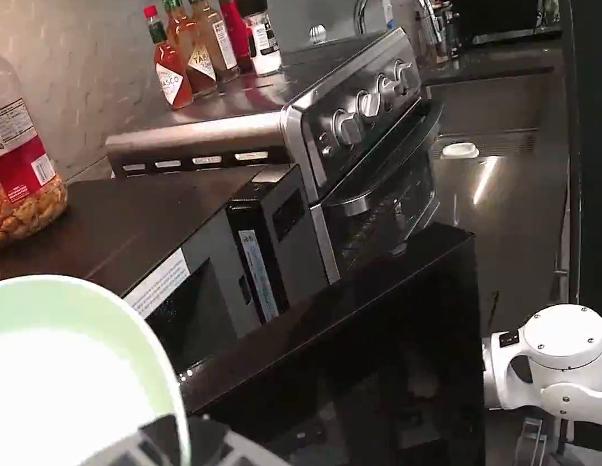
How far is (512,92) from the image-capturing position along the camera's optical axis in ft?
5.320

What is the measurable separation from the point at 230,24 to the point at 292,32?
1.920 feet

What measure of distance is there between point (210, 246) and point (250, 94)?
27.4 cm

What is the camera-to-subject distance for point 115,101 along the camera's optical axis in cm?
85.8

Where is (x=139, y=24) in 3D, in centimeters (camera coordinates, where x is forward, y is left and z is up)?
(90.4, 26.2, 36.0)

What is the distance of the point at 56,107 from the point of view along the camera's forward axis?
751 millimetres

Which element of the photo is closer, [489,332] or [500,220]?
[489,332]

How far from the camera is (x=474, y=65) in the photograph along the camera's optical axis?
191.8 centimetres

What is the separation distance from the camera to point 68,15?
2.530 ft

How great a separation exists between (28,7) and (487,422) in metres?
0.793

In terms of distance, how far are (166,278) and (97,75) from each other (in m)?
0.522

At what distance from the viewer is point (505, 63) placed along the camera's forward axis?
73.52 inches

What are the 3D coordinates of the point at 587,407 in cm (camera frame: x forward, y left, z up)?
(53.5, -28.3, -16.5)

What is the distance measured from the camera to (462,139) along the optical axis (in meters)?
1.394

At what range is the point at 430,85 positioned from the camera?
73.85 inches

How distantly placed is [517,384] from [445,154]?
2.759ft

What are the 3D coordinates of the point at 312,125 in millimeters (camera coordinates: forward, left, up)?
(611, -16, 118)

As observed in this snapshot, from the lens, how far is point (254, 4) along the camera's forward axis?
73.5 centimetres

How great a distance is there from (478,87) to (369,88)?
113.1cm
